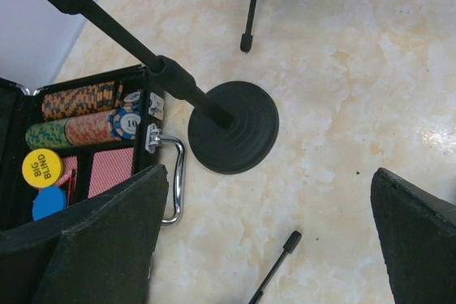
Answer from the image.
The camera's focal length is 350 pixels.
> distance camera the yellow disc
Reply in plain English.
I'd estimate 44.7 cm.
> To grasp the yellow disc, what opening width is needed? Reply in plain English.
Roughly 5.0 cm.
